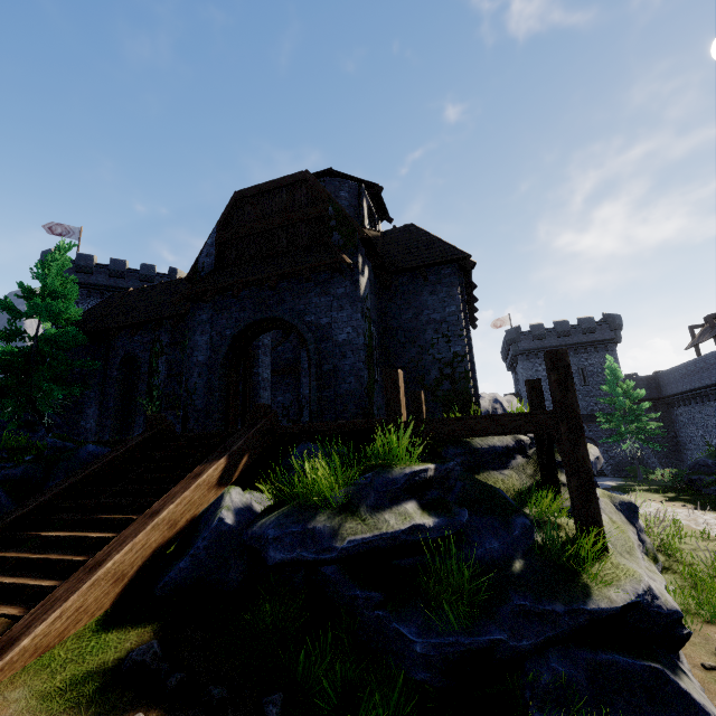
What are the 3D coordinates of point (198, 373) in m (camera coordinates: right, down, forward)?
(-5.34, 0.51, 11.98)

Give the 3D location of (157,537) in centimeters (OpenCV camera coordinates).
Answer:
(-275, 245, 489)

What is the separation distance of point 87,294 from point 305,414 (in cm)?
2782

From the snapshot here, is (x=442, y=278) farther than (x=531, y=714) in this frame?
Yes

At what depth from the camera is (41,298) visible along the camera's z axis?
1534 cm

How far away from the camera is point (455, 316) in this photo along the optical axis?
12.8 m

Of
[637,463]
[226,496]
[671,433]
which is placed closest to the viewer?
[226,496]

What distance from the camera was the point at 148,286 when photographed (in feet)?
66.3

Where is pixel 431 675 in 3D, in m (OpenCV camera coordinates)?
(0.79, 3.43, 3.87)

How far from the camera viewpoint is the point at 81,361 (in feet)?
51.1

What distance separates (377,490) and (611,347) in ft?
145

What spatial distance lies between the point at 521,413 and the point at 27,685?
6.87 meters

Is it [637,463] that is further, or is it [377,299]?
[637,463]

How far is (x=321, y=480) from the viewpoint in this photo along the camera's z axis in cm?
504

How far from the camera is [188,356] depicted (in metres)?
12.3

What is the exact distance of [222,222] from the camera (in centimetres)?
1323

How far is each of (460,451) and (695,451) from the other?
132ft

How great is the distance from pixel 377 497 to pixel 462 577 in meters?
1.51

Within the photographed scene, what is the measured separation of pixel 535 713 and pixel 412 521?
90.5 inches

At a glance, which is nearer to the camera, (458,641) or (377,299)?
(458,641)

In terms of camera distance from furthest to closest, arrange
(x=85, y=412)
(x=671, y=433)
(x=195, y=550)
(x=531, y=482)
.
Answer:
(x=671, y=433), (x=85, y=412), (x=531, y=482), (x=195, y=550)

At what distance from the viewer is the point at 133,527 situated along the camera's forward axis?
4.86 m

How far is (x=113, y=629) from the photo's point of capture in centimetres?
391
